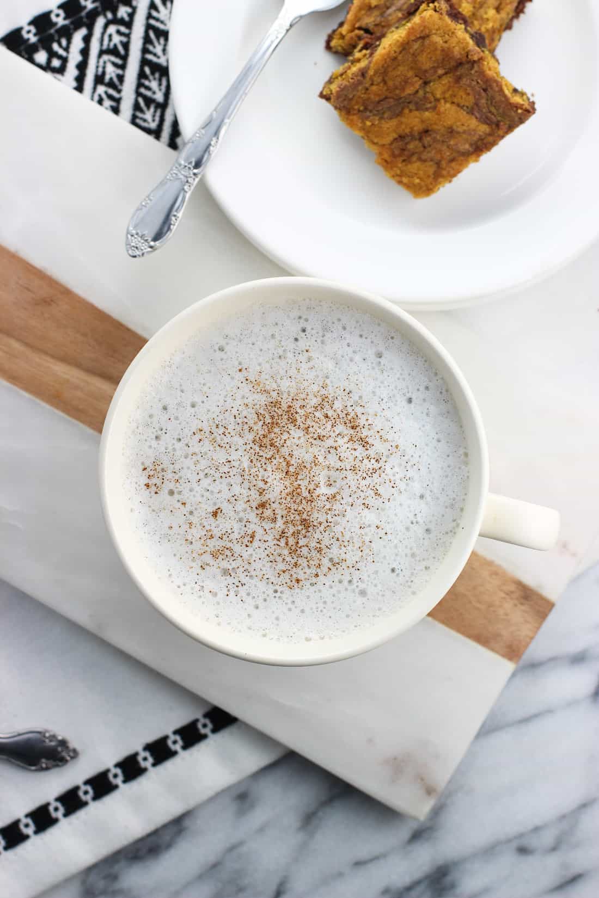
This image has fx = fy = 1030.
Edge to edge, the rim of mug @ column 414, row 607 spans 11 cm.
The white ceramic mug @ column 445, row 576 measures 11 cm across.
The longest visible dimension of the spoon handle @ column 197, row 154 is 9 cm.
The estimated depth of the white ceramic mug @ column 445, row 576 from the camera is 29 cm.
